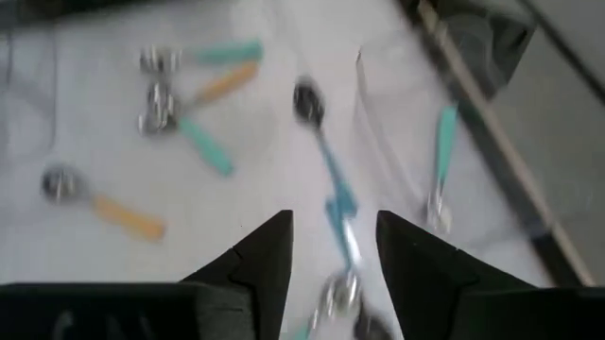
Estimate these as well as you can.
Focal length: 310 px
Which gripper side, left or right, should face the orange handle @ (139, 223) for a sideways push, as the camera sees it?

Left.

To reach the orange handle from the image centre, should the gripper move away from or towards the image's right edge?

Away from.

